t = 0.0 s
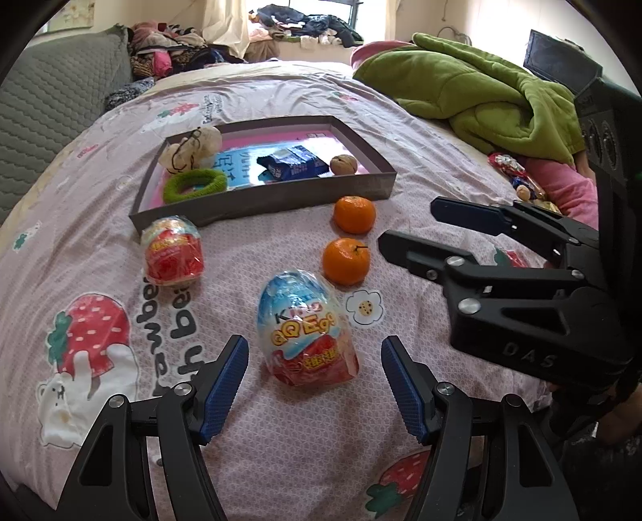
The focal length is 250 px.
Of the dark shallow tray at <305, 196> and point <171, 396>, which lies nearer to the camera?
point <171, 396>
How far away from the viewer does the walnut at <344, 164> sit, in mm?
about 275 mm
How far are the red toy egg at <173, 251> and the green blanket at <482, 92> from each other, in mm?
about 774 mm
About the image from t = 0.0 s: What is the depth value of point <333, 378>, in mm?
about 136 mm
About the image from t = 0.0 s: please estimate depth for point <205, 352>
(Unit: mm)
about 159 mm
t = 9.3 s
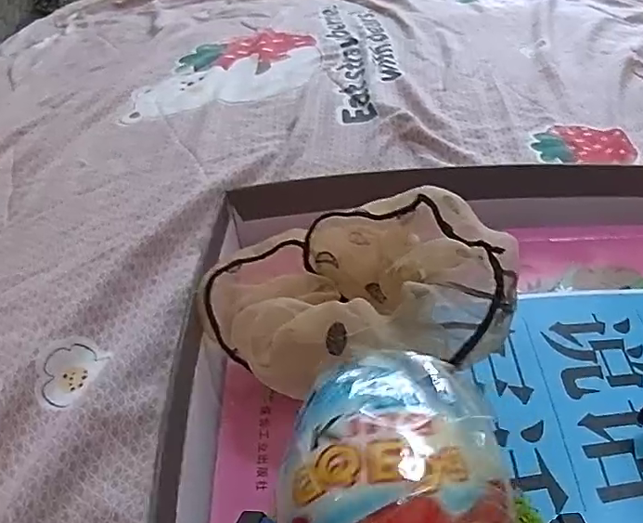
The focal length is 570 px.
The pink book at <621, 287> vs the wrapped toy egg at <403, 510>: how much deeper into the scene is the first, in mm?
about 123 mm
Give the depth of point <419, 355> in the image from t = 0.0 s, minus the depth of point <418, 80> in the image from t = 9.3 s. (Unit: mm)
-232 mm
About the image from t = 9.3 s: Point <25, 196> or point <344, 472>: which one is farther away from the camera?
point <25, 196>
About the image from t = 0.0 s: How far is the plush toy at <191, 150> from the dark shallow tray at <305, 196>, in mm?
about 154 mm
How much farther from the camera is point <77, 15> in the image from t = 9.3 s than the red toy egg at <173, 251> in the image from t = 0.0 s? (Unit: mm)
579 mm
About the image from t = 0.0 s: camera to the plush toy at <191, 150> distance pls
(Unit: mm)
about 242 mm
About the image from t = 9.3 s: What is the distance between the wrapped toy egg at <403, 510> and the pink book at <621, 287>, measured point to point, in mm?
about 172 mm
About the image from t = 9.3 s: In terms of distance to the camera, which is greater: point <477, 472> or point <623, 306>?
point <623, 306>
